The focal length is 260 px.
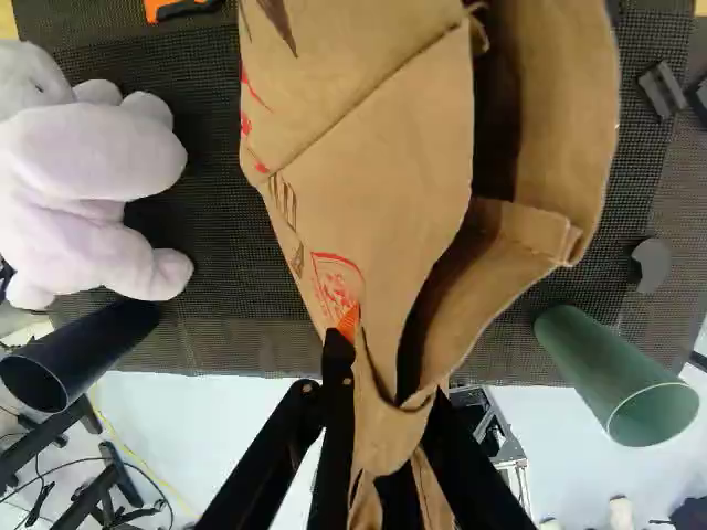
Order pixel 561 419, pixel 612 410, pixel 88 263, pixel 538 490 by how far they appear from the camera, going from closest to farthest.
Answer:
pixel 612 410 < pixel 88 263 < pixel 561 419 < pixel 538 490

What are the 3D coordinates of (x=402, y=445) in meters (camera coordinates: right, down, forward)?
(0.014, 0.060, 0.093)

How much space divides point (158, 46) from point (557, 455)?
195.7cm

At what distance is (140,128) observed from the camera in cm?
25.3

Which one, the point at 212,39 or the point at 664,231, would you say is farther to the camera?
the point at 664,231

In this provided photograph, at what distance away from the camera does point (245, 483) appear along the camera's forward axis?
0.086 meters

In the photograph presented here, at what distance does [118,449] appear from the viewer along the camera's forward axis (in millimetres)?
1532

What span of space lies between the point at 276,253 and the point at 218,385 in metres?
1.266

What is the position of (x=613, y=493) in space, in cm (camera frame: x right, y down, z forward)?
(134.6, 116.8, 135.1)

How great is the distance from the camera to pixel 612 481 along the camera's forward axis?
1322 mm

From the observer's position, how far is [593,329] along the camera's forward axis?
1.034ft

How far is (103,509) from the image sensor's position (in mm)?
1556

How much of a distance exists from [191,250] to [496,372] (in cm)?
51.6

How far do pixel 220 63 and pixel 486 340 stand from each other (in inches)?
20.30

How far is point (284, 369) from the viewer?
0.457 metres

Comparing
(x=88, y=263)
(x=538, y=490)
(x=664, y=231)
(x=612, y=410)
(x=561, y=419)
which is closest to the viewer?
(x=612, y=410)

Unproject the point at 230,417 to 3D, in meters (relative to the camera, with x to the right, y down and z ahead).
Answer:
(-0.709, 0.755, 1.394)

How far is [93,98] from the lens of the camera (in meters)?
0.295

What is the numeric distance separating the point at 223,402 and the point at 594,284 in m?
1.586

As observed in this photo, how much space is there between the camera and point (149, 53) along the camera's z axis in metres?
0.305

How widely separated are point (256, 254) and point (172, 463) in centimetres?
188.6

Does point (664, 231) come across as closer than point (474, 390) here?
Yes

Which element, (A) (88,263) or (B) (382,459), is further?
(A) (88,263)
